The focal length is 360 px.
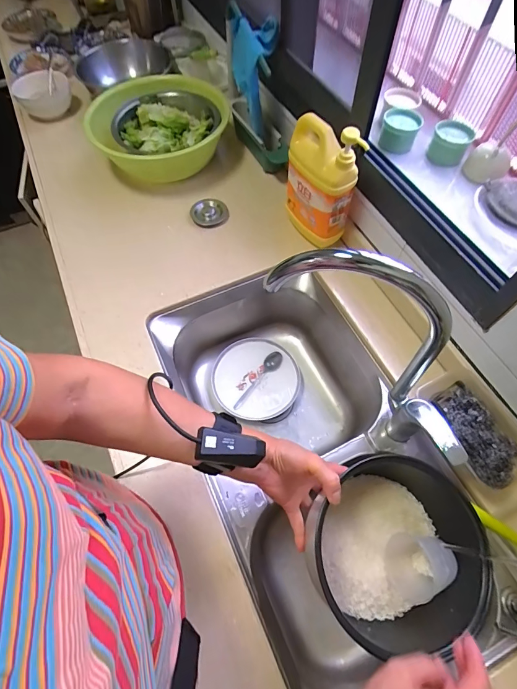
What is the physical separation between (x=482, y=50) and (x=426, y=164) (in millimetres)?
217

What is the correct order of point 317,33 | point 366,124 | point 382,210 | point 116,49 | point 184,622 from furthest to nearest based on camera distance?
point 116,49 → point 317,33 → point 382,210 → point 366,124 → point 184,622

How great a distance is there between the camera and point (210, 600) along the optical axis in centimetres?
48.7

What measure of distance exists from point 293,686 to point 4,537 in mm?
496

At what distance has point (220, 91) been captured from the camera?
979 millimetres

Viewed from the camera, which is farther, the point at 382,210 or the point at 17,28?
the point at 17,28

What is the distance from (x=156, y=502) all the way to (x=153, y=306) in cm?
37.1

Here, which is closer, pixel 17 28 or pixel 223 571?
pixel 223 571

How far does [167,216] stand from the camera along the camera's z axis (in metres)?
0.96

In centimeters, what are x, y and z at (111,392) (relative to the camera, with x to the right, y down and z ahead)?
(-14.6, 4.8, 35.7)

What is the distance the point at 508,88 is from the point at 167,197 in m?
0.74

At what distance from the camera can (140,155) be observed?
0.80 m

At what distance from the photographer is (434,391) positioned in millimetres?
604

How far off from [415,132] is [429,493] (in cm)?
65.5

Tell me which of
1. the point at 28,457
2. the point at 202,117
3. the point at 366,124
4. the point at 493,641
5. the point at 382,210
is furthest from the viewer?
the point at 202,117

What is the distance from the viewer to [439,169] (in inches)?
28.57

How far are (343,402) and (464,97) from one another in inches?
27.39

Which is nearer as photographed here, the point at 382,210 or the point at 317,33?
the point at 382,210

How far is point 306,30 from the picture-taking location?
776 millimetres

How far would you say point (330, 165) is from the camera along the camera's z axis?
64.3 cm

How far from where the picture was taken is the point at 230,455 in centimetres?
36.7

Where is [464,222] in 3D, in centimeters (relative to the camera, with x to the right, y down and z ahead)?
(36.4, -21.4, 64.0)

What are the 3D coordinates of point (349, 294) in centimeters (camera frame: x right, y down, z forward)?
(20.3, -10.9, 80.7)
